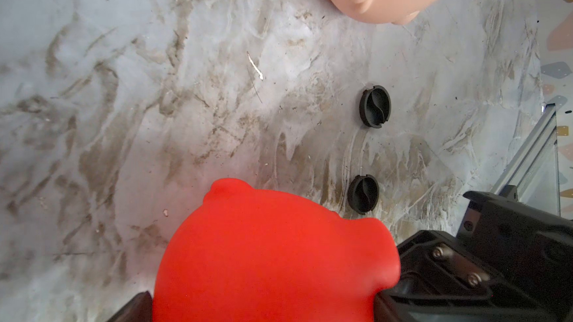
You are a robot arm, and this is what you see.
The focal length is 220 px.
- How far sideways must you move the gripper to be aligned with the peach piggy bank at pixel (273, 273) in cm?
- right: 0.4 cm
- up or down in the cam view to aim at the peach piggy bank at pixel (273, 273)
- up
